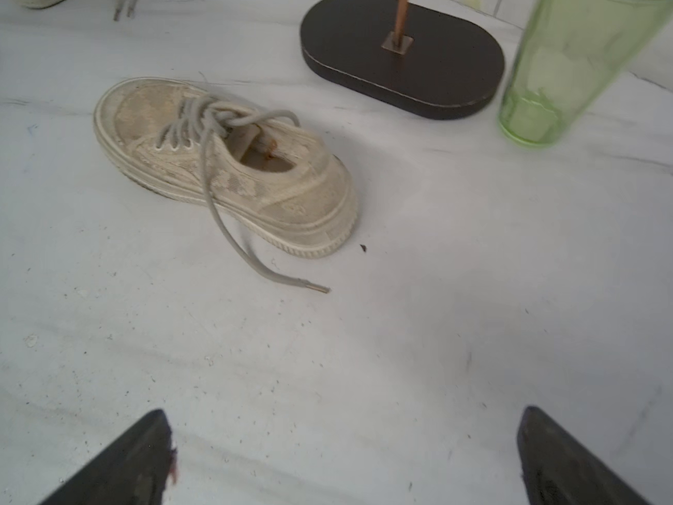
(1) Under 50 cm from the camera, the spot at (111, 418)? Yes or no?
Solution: yes
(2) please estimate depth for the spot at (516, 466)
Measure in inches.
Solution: 9.1 in
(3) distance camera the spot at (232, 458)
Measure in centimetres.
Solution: 24.3 cm
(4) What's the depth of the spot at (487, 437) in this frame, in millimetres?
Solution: 238 mm
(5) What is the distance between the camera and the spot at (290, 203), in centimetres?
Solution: 24.5 cm
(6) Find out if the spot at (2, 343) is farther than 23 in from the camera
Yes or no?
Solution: no
